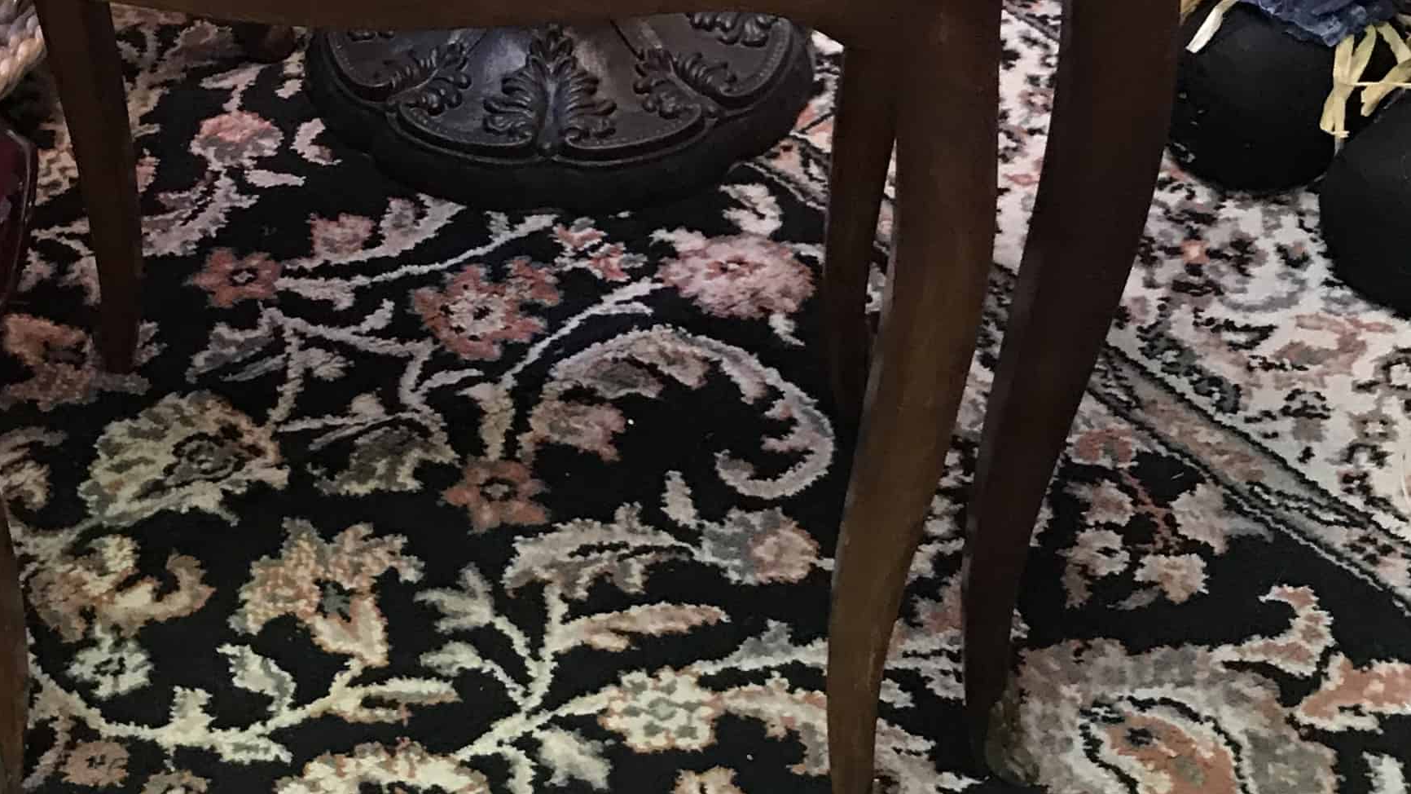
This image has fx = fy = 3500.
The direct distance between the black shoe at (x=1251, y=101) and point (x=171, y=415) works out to 0.47 metres.
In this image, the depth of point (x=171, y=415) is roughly 1.42 metres.
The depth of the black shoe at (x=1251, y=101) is 1.47 metres.
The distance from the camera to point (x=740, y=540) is 1.33 metres.
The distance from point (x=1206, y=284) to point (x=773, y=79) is 0.21 metres.
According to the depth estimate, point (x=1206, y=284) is 1.44 metres from the camera.
